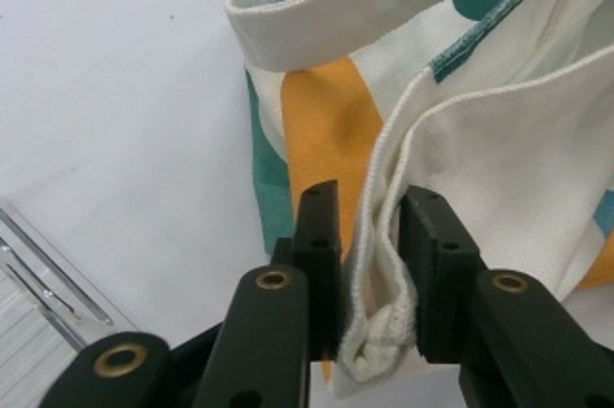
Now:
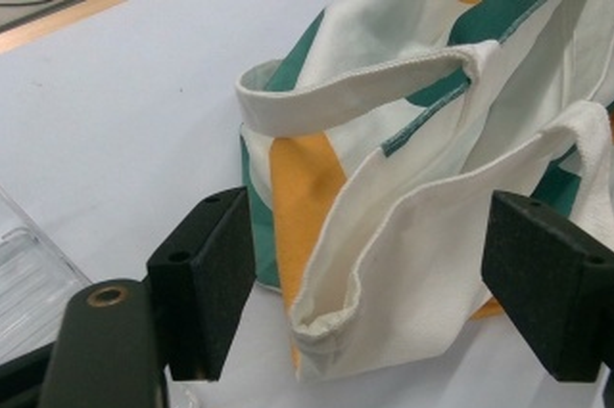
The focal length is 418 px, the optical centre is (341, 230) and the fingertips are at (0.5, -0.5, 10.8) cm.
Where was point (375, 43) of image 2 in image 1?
out of view
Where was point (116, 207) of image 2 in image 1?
[100, 167]
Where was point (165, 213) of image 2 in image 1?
[160, 172]
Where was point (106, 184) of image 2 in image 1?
[87, 139]
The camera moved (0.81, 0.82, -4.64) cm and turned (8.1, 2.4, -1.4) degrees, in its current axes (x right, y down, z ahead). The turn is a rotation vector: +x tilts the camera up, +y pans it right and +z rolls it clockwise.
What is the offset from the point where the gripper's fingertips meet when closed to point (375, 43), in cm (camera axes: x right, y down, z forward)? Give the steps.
In image 1: out of view, so can't triangulate
Estimated depth ≈ 27.7 cm
Right of the camera = (x − centre x) × depth ÷ focal length = (375 − 341) × 27.7 ÷ 418 = 2.3 cm
Down from the camera = (y − centre y) × depth ÷ focal length = (43 − 230) × 27.7 ÷ 418 = -12.4 cm
From the fingertips = (right, down, depth) − fingertips = (2.3, -12.4, 27.7) − (0.5, -0.5, 10.8) = (1.8, -11.9, 16.9) cm
Would closing now pinch that exact spot? no
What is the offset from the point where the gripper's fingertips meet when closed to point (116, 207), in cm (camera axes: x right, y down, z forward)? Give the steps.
In image 1: (100, 167)
Lens distortion: small
Corrected for the turn = (100, 167) rotated by (-8.1, -2.4, 1.4) degrees = (80, 220)
Disparity in x = 80 − 116 = -36 px
Pixels from centre = 80 − 341 = -261 px
Depth = (focal length × move right − pixels from centre × move ahead) ÷ disparity = (418 × 0.81 − (-261) × (-4.64)) ÷ (-36) = (338.58 − 1211.04) ÷ (-36) = -872.46 ÷ (-36) = 24.2 cm
Right of the camera ≈ -13.2 cm
Down from the camera ≈ -1.3 cm
From the fingertips = (right, down, depth) − fingertips = (-13.2, -1.3, 24.2) − (0.5, -0.5, 10.8) = (-13.7, -0.8, 13.4) cm
Would closing now pinch that exact spot? no
